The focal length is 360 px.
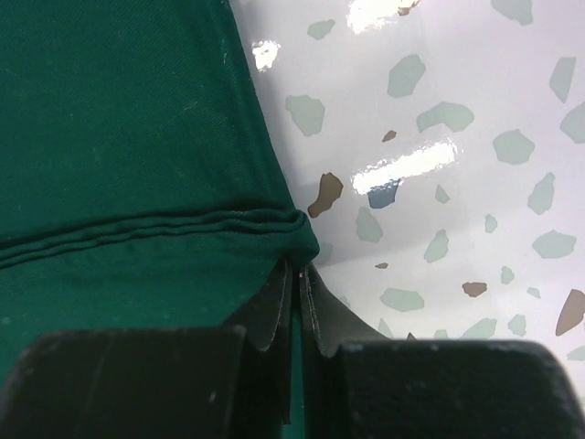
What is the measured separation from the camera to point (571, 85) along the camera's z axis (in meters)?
0.121

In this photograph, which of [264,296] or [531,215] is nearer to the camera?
[264,296]

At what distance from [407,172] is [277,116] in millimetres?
52

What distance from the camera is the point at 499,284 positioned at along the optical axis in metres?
0.159

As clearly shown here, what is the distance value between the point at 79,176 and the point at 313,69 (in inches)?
3.70

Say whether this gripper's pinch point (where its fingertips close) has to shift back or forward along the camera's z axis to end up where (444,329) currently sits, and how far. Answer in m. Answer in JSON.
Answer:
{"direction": "forward", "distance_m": 0.021}

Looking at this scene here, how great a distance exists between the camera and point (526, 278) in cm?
15.7

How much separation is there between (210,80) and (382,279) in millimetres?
105

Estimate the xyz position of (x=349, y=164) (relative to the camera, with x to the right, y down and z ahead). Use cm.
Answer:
(1.8, -2.3, 13.3)

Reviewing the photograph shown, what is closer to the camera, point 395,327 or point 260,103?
point 260,103

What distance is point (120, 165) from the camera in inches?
5.13

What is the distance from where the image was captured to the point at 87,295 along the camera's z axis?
6.08 inches

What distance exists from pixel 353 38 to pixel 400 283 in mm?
100

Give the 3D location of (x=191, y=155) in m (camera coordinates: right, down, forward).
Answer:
(-0.039, -0.025, 0.129)

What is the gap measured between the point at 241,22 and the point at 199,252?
8.3 cm

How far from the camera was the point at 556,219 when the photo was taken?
0.471ft

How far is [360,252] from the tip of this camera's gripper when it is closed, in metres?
0.028

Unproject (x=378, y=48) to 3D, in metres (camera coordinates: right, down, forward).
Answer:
(0.026, -0.057, 0.116)

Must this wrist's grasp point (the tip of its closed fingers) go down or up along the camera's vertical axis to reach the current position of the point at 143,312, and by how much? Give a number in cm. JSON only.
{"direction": "down", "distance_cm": 2.1}

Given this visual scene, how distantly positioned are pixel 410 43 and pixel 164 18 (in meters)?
0.078

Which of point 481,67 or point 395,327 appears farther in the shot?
point 395,327

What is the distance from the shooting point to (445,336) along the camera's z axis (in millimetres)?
34

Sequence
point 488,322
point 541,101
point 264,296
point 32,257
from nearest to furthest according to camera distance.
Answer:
point 264,296 < point 541,101 < point 32,257 < point 488,322

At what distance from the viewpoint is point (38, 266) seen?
5.69 inches

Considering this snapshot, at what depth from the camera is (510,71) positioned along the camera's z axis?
0.119 meters

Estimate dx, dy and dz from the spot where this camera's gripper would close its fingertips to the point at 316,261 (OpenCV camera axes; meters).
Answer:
(0.009, -0.003, 0.004)

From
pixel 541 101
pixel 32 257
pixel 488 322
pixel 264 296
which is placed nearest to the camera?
pixel 264 296
